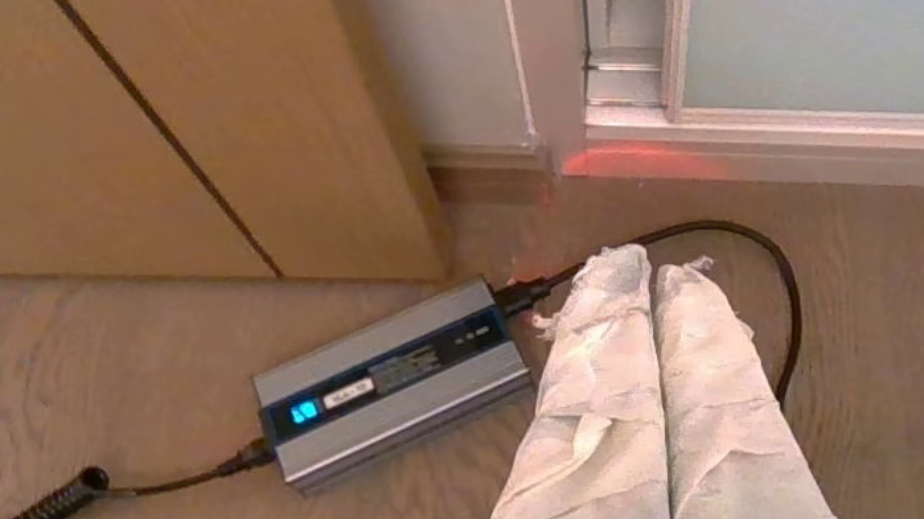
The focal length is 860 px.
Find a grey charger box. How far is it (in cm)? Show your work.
Pixel: (403, 377)
Opposite edges: (270, 440), (509, 333)
Size in the image = √((509 − 270)² + (440 − 333)²) = 262 px
Physical size ≈ 22.2 cm
Depth = focal length × physical size ÷ size in the image = 860 × 22.2 ÷ 262 = 72.9 cm
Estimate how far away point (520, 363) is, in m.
0.74
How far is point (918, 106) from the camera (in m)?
0.77
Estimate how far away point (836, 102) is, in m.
0.78
